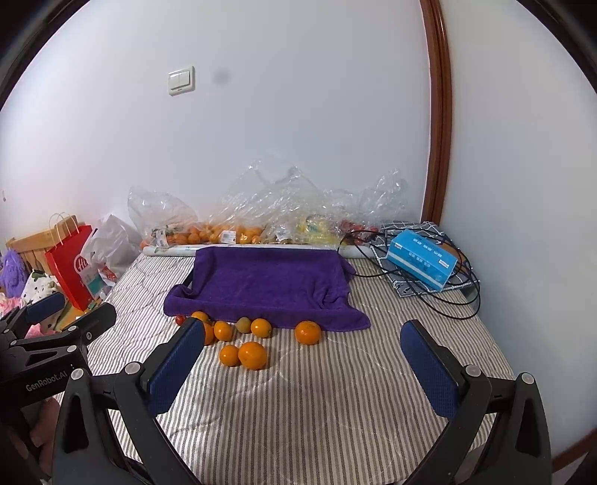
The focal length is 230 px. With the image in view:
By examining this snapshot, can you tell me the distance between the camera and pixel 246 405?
0.866 feet

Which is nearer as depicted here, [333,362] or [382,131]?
[333,362]

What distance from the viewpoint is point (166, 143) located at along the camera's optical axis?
1.874 feet

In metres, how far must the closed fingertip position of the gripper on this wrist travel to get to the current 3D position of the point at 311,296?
0.333

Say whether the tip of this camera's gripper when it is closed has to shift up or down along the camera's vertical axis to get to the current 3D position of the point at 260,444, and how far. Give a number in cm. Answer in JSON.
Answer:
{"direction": "down", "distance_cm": 20.6}

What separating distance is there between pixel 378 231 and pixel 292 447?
554 millimetres

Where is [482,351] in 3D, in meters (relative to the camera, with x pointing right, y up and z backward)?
(0.338, -0.184, -0.304)

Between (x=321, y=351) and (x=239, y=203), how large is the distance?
47.1 cm

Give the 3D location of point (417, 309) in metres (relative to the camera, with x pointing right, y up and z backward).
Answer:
(0.233, -0.113, -0.419)

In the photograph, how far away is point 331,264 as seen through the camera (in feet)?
1.727

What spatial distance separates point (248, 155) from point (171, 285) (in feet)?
1.370

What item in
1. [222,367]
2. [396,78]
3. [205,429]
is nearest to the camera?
[205,429]

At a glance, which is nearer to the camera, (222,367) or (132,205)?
(222,367)

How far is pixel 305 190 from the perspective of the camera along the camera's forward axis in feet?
2.083

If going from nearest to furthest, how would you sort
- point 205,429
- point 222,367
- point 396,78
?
point 205,429 → point 222,367 → point 396,78

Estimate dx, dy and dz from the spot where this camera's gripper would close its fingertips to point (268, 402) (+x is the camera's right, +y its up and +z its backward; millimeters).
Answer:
(-49, -171, -141)

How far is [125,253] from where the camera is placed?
62.6 centimetres

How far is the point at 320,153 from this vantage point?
2.056 ft

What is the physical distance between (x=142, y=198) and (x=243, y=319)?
0.380 metres

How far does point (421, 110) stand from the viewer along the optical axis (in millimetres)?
553

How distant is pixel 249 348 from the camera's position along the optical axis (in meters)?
0.313

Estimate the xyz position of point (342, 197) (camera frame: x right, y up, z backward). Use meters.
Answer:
(0.120, 0.168, -0.674)

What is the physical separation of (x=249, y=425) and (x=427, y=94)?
91.7 cm

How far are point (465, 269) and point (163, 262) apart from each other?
2.735 feet

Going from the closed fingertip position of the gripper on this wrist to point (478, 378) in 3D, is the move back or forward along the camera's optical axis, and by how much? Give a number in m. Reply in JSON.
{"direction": "back", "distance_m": 0.071}

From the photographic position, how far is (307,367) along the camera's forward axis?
324 millimetres
